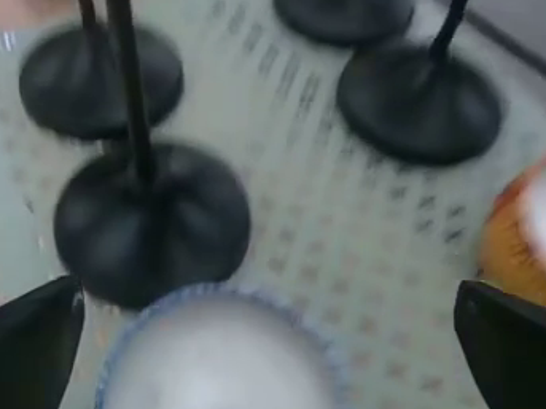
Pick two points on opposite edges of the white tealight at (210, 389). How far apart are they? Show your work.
Real span ≈ 6.2 cm
Edges: (97, 389), (344, 389)
Apparent span = 344 - 97 = 247 px
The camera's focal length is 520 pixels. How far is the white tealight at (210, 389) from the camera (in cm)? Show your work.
Distance from the camera = focal length · real span / apparent span = 520 · 6.2 / 247 = 13.1 cm
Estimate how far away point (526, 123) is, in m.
0.216
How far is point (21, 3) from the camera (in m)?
0.489
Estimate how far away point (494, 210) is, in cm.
16.8
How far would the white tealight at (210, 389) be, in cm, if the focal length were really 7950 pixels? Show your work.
Distance from the camera = focal length · real span / apparent span = 7950 · 6.2 / 247 = 199.6 cm
